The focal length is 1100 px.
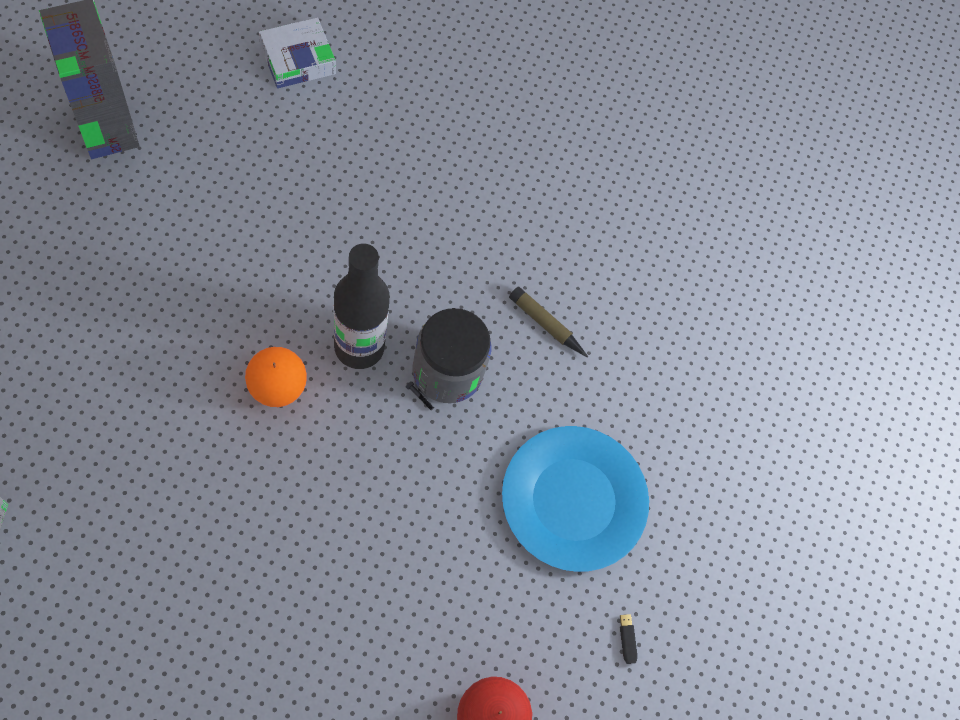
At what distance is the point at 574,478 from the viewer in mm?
1275

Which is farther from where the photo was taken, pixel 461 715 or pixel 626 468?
pixel 626 468

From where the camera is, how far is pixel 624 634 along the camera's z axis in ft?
3.966

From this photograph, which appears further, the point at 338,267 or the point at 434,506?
the point at 338,267

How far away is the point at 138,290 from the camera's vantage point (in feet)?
4.269

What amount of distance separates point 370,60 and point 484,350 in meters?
0.483

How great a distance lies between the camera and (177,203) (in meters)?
1.350

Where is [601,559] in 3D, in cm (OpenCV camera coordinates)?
(13.6, 22.4, 123.3)

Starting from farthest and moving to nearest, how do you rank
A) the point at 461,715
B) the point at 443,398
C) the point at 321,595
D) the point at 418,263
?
1. the point at 418,263
2. the point at 443,398
3. the point at 321,595
4. the point at 461,715

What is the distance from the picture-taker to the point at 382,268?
1.351 meters

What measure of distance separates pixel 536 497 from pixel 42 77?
2.680 ft

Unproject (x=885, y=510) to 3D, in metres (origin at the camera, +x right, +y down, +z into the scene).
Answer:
(0.484, 0.180, 1.311)

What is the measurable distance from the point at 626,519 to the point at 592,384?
0.560ft

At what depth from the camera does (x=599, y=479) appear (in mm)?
1278

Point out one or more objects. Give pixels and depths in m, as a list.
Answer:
- marker (545,320): 1.331 m
- bottle (361,310): 1.158 m

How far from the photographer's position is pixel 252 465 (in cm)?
123.9

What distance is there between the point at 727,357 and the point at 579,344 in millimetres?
189

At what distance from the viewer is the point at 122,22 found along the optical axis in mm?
1438
